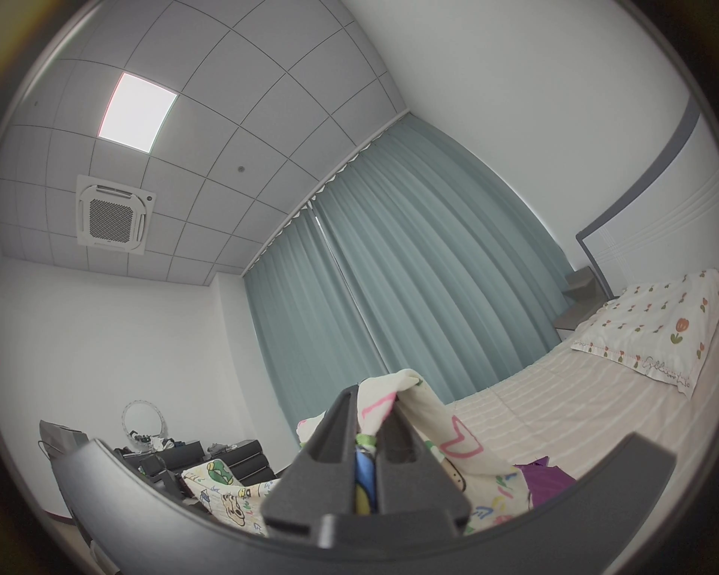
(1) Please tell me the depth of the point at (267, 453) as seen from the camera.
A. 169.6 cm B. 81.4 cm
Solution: A
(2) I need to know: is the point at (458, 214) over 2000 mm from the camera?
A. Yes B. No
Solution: B
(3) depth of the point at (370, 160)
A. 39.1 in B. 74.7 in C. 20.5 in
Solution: B
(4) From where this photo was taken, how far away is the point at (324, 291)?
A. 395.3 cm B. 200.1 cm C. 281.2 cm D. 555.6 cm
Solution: B
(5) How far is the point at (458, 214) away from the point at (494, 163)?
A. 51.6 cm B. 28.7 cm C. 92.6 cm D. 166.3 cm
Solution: A
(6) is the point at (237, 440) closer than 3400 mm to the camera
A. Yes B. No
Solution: A
